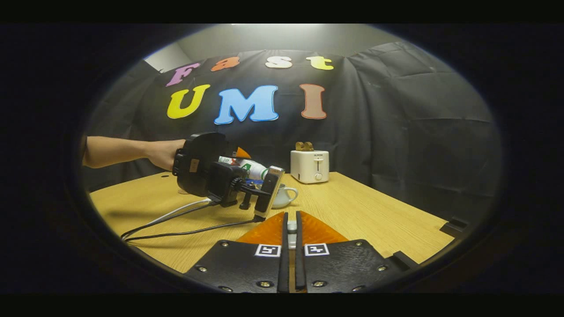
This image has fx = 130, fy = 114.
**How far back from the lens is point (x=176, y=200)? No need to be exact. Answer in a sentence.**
In this image, the depth of point (x=176, y=200) is roughly 32 centimetres.

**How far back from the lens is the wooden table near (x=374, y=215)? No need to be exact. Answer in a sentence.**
In this image, the depth of the wooden table near (x=374, y=215) is roughly 24 centimetres.

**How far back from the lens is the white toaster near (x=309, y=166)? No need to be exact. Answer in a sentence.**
In this image, the depth of the white toaster near (x=309, y=166) is roughly 55 centimetres.

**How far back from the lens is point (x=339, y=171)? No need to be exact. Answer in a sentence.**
In this image, the depth of point (x=339, y=171) is roughly 79 centimetres.

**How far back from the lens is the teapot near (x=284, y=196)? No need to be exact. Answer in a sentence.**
In this image, the depth of the teapot near (x=284, y=196) is roughly 35 centimetres.

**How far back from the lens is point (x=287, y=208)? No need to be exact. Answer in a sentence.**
In this image, the depth of point (x=287, y=208) is roughly 34 centimetres.

